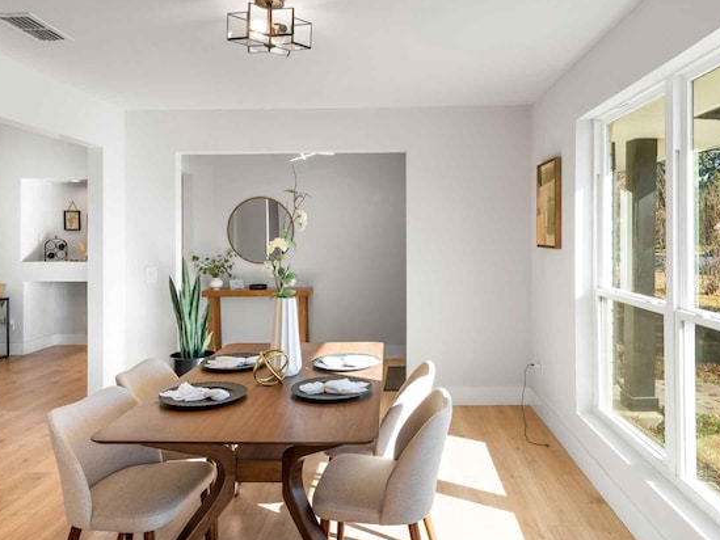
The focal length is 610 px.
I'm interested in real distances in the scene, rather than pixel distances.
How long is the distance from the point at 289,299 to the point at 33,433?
2763 mm

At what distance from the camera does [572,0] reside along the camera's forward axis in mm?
2643

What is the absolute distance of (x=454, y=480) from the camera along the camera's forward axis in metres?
3.37

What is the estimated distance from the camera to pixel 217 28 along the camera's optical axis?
9.98ft

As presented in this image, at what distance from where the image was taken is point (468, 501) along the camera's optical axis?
309cm

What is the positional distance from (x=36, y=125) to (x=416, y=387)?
3.01 metres

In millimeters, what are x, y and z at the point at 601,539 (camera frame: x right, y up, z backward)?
(1056, -1179, -2631)

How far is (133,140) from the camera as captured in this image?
16.4 ft

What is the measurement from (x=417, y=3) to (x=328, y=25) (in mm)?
497

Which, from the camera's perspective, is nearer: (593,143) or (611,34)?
(611,34)

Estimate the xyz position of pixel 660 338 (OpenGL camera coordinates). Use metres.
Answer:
(1.37, -0.31, -2.72)

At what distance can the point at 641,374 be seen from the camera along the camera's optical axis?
293cm

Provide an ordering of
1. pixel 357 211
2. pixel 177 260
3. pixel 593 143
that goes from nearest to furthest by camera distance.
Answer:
pixel 593 143, pixel 177 260, pixel 357 211

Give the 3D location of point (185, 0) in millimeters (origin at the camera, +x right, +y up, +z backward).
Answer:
(-765, 1184, -2685)

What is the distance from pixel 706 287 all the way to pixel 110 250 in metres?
4.15

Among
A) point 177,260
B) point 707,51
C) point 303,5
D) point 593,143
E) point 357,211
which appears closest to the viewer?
point 707,51

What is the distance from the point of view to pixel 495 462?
3629 mm

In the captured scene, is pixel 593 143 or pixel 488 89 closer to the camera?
pixel 593 143

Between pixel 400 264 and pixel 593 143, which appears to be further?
pixel 400 264

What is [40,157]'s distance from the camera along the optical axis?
7.07 metres

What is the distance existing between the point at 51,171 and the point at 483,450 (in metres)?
5.82

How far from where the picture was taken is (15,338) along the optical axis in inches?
286

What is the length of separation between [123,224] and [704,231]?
4234 mm
